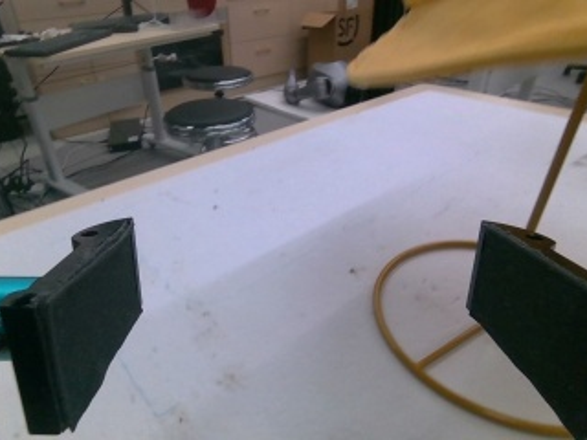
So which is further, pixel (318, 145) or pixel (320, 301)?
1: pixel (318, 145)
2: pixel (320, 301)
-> 1
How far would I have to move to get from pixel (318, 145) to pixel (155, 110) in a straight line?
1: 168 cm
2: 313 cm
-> 1
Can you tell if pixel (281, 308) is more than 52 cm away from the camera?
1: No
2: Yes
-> 1
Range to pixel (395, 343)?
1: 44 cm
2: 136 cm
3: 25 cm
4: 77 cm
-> 3
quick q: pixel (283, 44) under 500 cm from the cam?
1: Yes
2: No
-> 1
